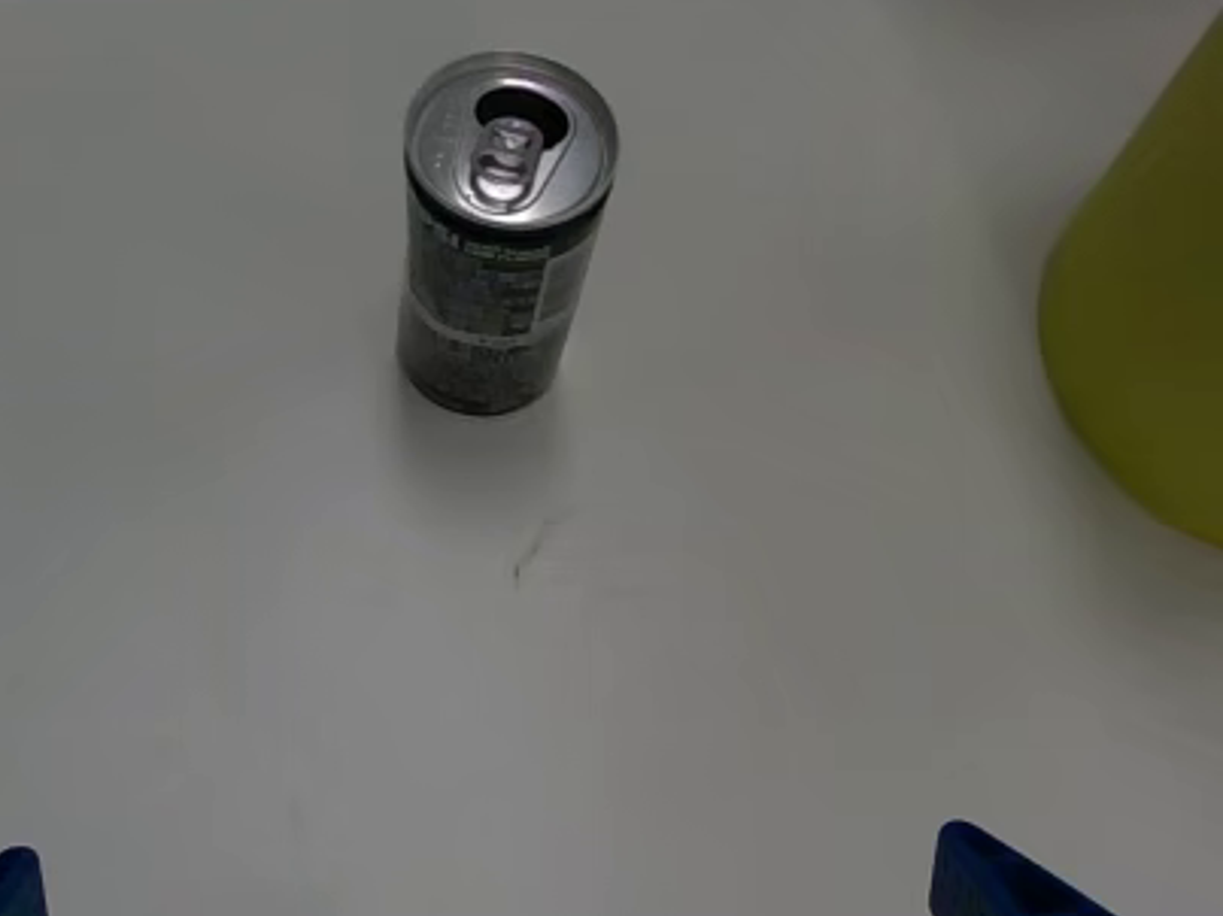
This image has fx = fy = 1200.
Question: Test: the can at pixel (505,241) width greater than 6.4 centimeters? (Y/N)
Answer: N

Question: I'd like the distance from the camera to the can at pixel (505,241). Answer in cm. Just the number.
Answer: 28.0

